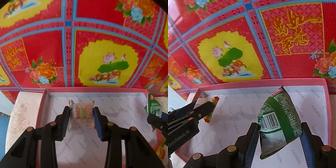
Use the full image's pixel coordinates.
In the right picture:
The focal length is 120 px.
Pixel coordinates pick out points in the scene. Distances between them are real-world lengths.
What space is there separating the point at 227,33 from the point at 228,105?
14.6 cm

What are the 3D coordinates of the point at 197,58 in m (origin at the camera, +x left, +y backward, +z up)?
(0.108, -0.215, 0.050)

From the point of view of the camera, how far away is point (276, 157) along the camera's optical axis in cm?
14.4

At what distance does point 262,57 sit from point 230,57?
5.4 cm

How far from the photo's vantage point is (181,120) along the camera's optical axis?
5.29 inches

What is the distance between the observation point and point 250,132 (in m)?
0.097

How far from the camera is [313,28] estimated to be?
0.355 feet

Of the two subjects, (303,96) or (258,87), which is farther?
(258,87)

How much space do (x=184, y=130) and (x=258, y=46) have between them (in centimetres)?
13.7

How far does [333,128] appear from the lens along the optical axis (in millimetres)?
134

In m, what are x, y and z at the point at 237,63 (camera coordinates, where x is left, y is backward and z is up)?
(0.025, -0.195, 0.034)

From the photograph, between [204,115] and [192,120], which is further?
[204,115]

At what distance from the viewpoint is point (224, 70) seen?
222 mm

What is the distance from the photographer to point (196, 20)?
146 millimetres

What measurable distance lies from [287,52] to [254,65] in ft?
0.187

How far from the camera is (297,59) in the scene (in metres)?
0.149

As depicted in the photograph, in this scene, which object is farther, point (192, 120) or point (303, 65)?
point (303, 65)
